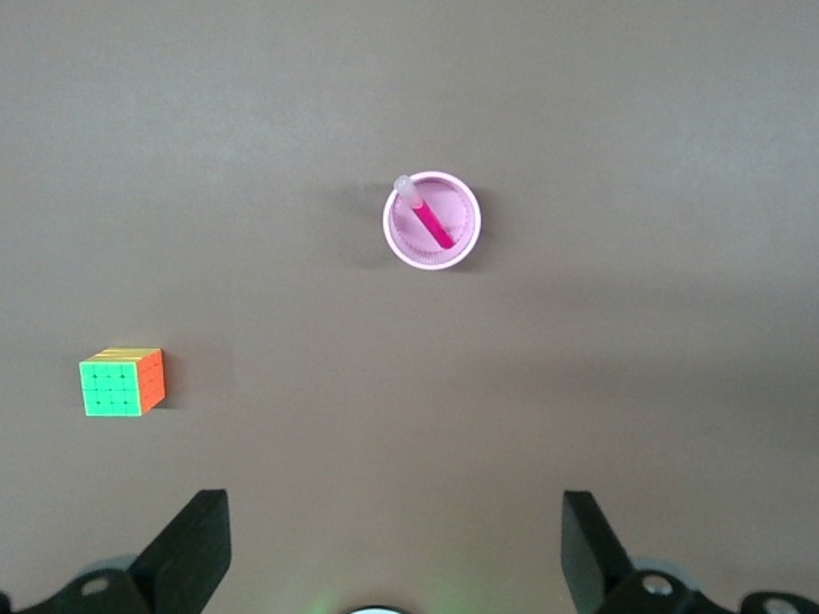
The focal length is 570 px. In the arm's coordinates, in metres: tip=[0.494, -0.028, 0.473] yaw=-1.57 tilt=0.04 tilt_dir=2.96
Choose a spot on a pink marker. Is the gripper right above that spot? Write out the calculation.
Pink marker: pixel (404, 184)
Where the gripper would land: (426, 314)
Offset right in the picture ≈ -0.015 m
Offset up in the picture ≈ 0.132 m
Picture right, in the arm's axes = (cos(yaw), sin(yaw)) = (cos(-1.57), sin(-1.57)) = (0.001, -1.000)
Picture up, in the arm's axes = (-sin(yaw), cos(yaw)) = (1.000, 0.001)
Move = offset right × picture right + offset up × picture up = -0.015 × (0.001, -1.000) + 0.132 × (1.000, 0.001) = (0.132, 0.015) m
New position = tip + move = (0.494, -0.028) + (0.132, 0.015) = (0.626, -0.013) m
Distance to move = √(0.132² + 0.015²) = 0.133 m
Lined up (within 0.02 m)? 0.133 ≥ 0.02, so no
